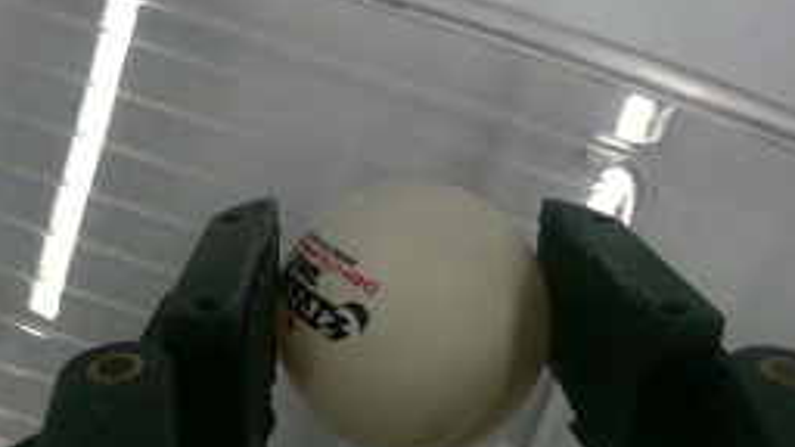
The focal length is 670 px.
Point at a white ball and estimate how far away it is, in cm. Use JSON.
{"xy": [411, 290], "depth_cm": 7.6}
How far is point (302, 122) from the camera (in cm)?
13.3
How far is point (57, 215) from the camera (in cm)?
13.9
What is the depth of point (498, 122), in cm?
13.2
